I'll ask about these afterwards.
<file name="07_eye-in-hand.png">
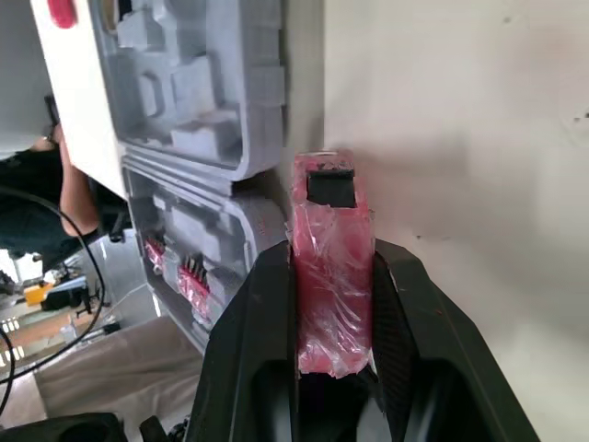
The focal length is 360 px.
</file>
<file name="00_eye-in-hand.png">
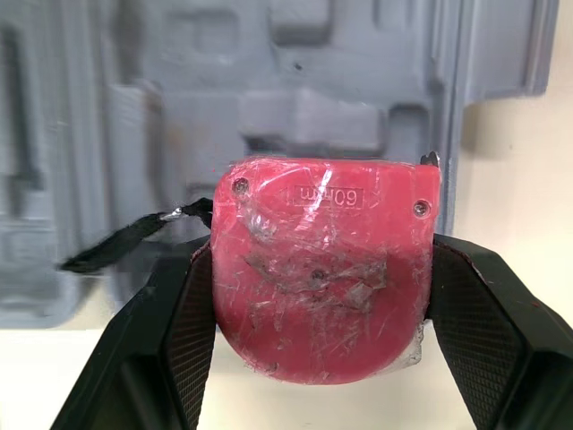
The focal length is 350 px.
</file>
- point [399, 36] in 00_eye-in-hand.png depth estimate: 11.6 cm
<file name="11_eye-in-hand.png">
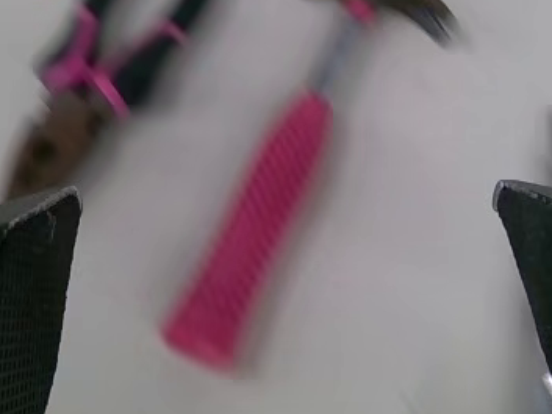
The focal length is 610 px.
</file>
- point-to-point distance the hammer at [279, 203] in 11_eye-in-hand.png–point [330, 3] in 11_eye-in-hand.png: 9.3 cm
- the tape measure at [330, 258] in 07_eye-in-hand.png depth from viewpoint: 7.9 cm
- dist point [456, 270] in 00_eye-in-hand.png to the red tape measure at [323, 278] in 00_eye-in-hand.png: 3.1 cm
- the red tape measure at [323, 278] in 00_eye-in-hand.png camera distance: 8.4 cm
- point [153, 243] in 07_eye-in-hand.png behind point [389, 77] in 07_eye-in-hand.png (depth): 20.1 cm
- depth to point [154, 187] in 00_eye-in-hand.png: 12.2 cm
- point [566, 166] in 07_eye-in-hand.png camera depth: 7.0 cm
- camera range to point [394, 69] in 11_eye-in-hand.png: 22.1 cm
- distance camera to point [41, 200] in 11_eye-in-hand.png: 9.0 cm
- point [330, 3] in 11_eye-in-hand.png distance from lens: 23.7 cm
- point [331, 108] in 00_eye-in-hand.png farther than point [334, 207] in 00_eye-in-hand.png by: 3.4 cm
